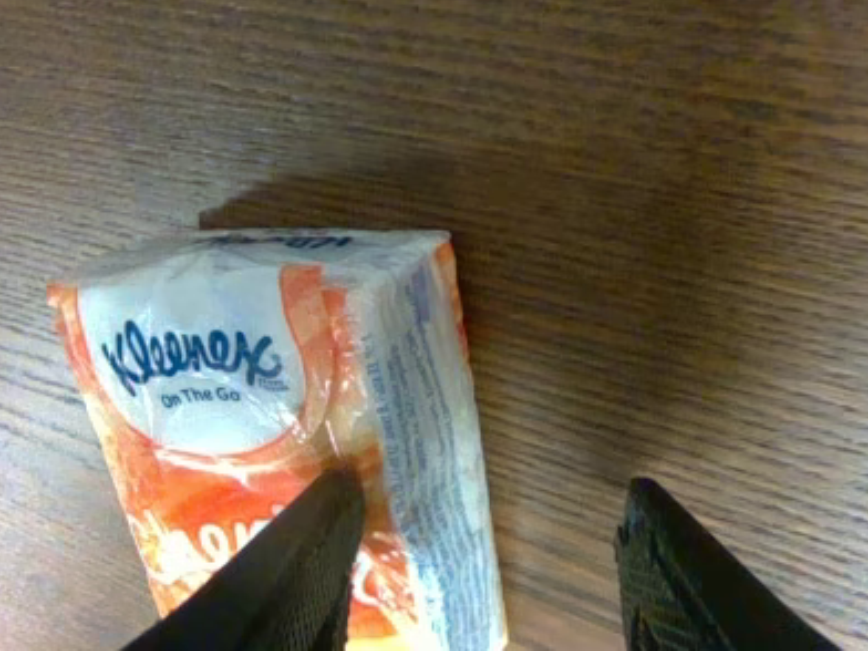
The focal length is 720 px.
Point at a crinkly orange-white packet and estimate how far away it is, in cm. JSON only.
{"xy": [271, 353], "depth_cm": 8.3}
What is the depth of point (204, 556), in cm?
9.7
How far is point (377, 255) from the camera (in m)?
0.09
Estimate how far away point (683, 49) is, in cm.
8.1
